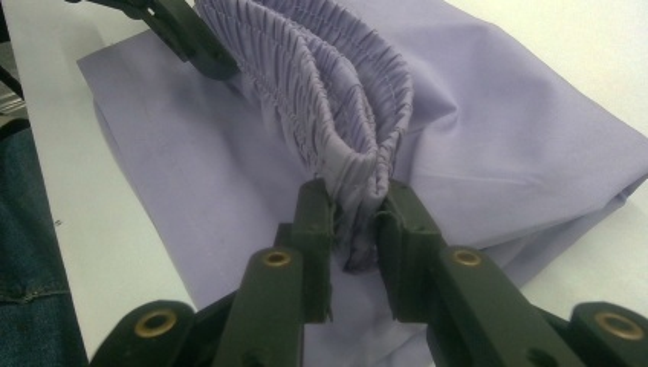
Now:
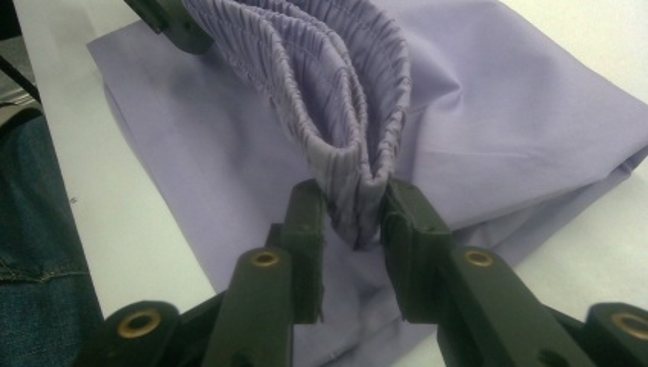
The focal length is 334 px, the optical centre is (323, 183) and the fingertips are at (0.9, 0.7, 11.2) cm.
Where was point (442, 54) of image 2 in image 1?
[440, 75]
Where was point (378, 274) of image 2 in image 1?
[372, 303]
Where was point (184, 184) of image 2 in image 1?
[174, 206]
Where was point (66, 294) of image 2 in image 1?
[49, 315]
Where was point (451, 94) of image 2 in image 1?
[448, 116]
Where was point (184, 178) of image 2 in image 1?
[174, 200]
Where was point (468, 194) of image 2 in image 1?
[464, 223]
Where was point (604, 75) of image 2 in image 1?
[600, 103]
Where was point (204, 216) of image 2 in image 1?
[193, 240]
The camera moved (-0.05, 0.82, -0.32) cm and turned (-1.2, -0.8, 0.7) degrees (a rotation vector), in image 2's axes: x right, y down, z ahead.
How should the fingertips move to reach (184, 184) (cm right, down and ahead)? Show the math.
Match in image 1: (174, 206)
Lens distortion: small
With the camera's turn undone = (174, 206) rotated by (1.2, 0.8, -0.7) degrees = (180, 201)
Shift in y = 201 − 184 = 17 px
Pixels from centre = 201 − 183 = 18 px
Depth = (focal length × move down − pixels from centre × move ahead) ÷ shift = (334 × 0.82 − 18 × (-0.32)) ÷ 17 = (273.88 − (-5.76)) ÷ 17 = 279.64 ÷ 17 = 16.4 cm
Right of the camera = (x − centre x) × depth ÷ focal length = (184 − 323) × 16.4 ÷ 334 = -6.8 cm
Down from the camera = (y − centre y) × depth ÷ focal length = (184 − 183) × 16.4 ÷ 334 = 0.0 cm
From the fingertips = (right, down, depth) − fingertips = (-6.8, 0.0, 16.4) − (0.9, 0.7, 11.2) = (-7.7, -0.7, 5.2) cm
Is that point where the fingertips would close? no
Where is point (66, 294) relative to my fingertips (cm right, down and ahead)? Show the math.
Match in image 1: (49, 315)
Lens distortion: small
With the camera's turn undone = (49, 315) rotated by (1.2, 0.8, -0.7) degrees = (60, 309)
Shift in y = 309 − 294 = 15 px
Pixels from centre = 309 − 183 = 126 px
Depth = (focal length × move down − pixels from centre × move ahead) ÷ shift = (334 × 0.82 − 126 × (-0.32)) ÷ 15 = (273.88 − (-40.32)) ÷ 15 = 314.2 ÷ 15 = 20.9 cm
Right of the camera ≈ -16.3 cm
Down from the camera ≈ 7.0 cm
From the fingertips = (right, down, depth) − fingertips = (-16.3, 7.0, 20.9) − (0.9, 0.7, 11.2) = (-17.2, 6.3, 9.7) cm
Is that point where the fingertips would close? no
